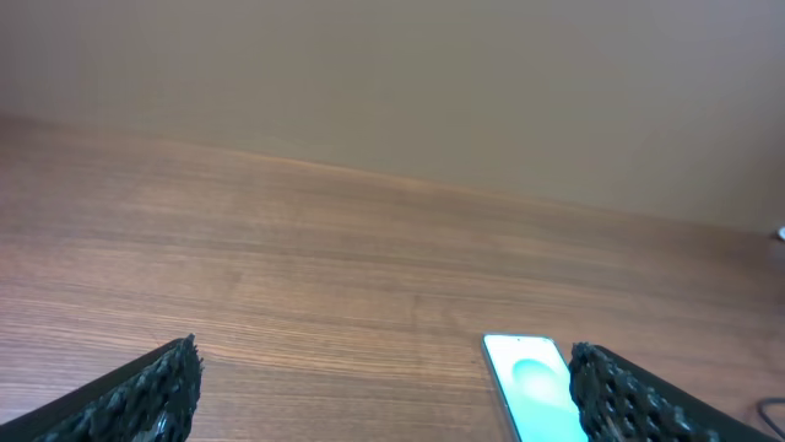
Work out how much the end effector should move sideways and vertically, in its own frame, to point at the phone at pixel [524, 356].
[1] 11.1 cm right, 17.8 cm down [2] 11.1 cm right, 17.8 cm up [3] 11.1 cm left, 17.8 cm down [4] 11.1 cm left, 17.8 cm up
[1]
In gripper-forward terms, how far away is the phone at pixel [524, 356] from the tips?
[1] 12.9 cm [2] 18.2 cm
[2]
